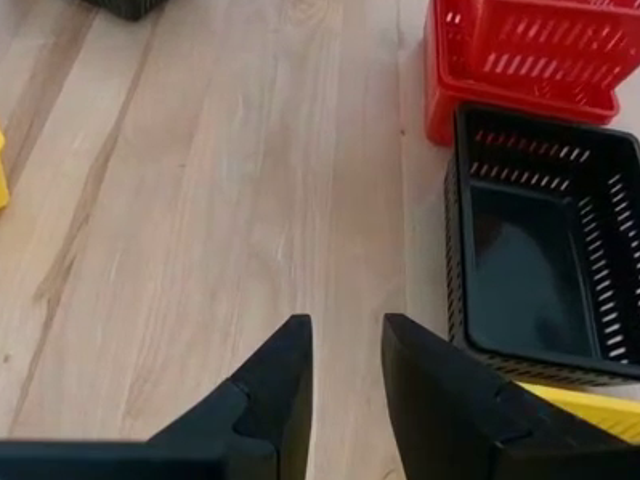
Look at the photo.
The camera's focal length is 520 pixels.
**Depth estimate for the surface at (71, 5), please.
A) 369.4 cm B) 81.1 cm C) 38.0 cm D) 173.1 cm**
C

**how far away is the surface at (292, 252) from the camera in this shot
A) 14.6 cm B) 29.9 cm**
B

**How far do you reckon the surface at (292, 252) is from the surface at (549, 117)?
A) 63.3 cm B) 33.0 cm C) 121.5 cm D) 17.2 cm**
D

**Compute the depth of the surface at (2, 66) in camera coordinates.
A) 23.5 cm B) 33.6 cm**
B

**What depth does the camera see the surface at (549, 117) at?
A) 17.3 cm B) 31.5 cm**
B

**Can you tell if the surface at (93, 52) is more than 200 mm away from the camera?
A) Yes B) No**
A

